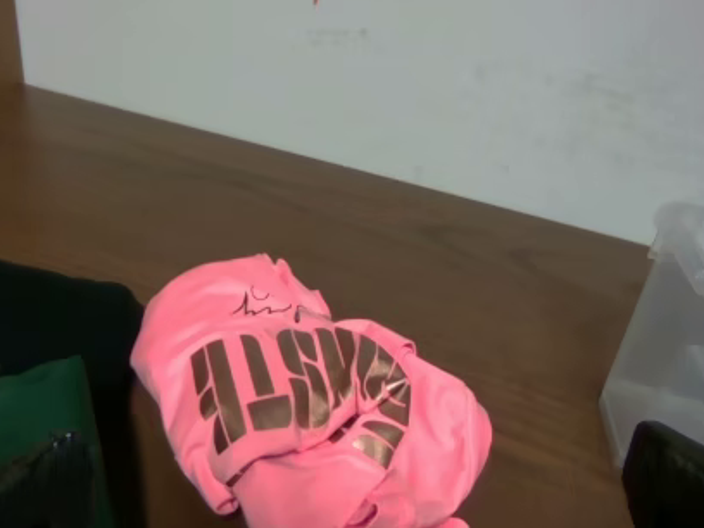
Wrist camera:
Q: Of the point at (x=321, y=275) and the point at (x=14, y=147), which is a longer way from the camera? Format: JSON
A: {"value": "point at (x=14, y=147)"}
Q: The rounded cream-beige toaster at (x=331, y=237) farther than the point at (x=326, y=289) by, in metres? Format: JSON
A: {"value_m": null}
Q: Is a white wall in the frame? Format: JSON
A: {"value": true}
